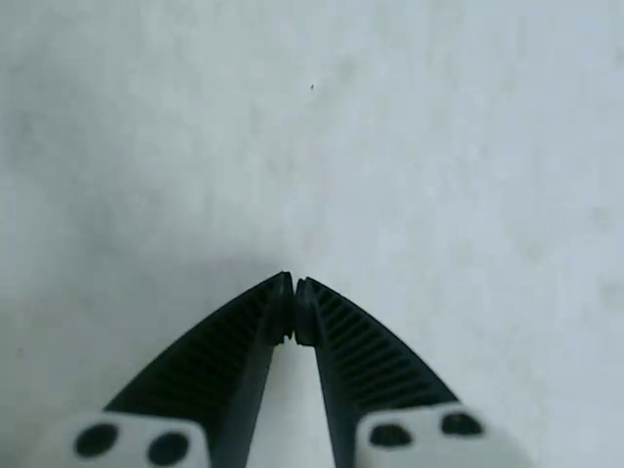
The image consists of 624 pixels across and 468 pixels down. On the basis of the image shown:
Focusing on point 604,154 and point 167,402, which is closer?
point 167,402

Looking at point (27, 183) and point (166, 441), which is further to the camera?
point (27, 183)

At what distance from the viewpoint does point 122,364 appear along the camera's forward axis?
0.513 ft

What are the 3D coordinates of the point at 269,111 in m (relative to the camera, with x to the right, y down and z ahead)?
(-0.014, -0.044, 0.167)

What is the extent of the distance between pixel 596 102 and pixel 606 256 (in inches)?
2.37

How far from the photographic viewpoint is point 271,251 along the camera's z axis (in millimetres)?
163

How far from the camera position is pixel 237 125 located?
0.166 m

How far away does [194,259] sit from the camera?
16.1 centimetres

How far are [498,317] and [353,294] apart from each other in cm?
5.6

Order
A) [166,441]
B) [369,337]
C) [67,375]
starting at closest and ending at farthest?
[166,441] < [369,337] < [67,375]

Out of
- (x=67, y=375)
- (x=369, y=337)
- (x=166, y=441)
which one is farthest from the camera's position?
(x=67, y=375)

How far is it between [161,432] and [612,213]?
17.8 centimetres

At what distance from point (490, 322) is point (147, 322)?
4.97 inches

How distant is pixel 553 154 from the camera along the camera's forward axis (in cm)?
17.2

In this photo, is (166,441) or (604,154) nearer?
(166,441)

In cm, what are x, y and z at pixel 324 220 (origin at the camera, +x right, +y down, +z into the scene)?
(0.7, -0.2, 16.6)

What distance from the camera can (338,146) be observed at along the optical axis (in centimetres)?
16.8

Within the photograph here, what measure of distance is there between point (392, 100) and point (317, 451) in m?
0.133

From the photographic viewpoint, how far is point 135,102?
0.164m

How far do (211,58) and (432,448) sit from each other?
14.8 centimetres

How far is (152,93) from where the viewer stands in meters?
0.164

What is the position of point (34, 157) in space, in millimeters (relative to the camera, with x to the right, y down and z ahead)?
(-98, -25, 161)

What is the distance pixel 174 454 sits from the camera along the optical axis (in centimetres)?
7.4
